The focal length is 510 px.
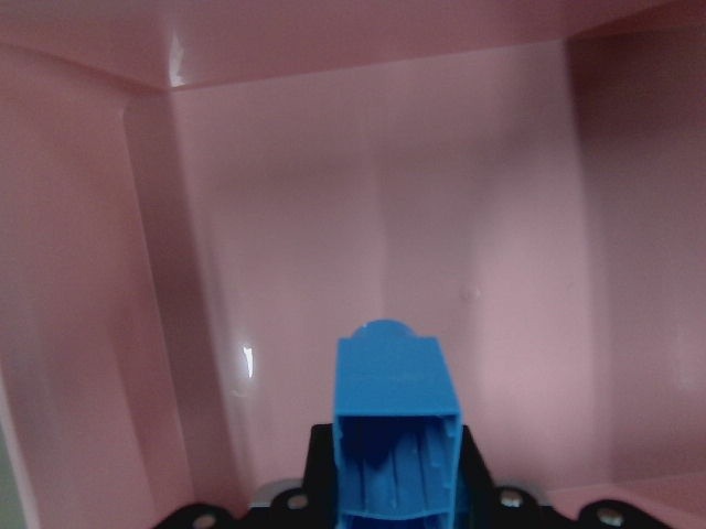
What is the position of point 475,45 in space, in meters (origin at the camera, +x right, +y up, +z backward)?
(0.054, 0.099, -0.230)

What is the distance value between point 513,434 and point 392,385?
154 millimetres

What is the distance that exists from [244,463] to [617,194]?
0.753ft

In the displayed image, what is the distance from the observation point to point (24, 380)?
161mm

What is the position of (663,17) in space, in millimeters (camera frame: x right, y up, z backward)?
(138, 112, -228)

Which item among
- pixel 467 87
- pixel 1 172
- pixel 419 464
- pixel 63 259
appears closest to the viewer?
pixel 419 464

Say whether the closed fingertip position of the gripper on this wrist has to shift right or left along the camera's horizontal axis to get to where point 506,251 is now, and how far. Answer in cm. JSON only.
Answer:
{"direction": "right", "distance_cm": 6.1}

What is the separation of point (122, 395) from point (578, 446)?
222 mm

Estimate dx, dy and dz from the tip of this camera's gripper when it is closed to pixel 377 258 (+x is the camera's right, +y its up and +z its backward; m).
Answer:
(-0.002, 0.061, -0.090)

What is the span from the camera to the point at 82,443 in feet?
0.607

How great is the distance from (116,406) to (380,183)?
15.1 centimetres

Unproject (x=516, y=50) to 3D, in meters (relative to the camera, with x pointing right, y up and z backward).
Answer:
(0.074, 0.100, -0.235)

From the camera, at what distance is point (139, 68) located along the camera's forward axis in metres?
0.204

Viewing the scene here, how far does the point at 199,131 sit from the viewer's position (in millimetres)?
242

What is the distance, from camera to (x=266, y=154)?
0.798ft

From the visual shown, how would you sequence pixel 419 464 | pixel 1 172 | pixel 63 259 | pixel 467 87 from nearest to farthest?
pixel 419 464
pixel 1 172
pixel 63 259
pixel 467 87

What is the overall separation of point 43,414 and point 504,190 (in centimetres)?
20.8

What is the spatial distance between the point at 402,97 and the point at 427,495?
0.180 m

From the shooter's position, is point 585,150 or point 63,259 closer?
point 63,259

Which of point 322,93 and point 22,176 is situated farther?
point 322,93

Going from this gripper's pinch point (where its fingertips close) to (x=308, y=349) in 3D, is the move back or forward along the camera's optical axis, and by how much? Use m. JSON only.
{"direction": "forward", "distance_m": 0.097}

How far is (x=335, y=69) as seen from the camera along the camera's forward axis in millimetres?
235

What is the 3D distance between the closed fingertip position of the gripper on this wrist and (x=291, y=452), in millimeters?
121

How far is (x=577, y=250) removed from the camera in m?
0.249

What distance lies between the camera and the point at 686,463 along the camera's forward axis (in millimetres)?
265

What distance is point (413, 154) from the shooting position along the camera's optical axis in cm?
24.3
